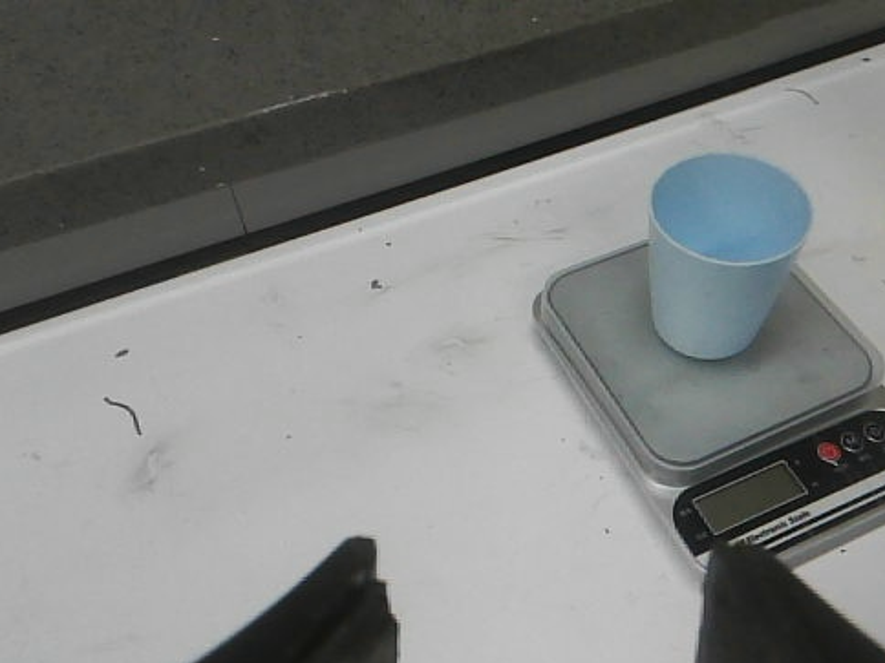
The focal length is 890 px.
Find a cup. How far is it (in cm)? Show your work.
Pixel: (728, 214)
Edges: (730, 154), (730, 355)
Size in pixels = 355 − 154 = 201 px
Real size ≈ 9.8 cm
Distance = focal length × real size / size in pixels = 890 × 9.8 / 201 = 43.4 cm
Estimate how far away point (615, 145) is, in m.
0.627
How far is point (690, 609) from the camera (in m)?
0.421
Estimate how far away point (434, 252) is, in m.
0.561
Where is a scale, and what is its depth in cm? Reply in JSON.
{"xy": [778, 446], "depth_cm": 45.0}
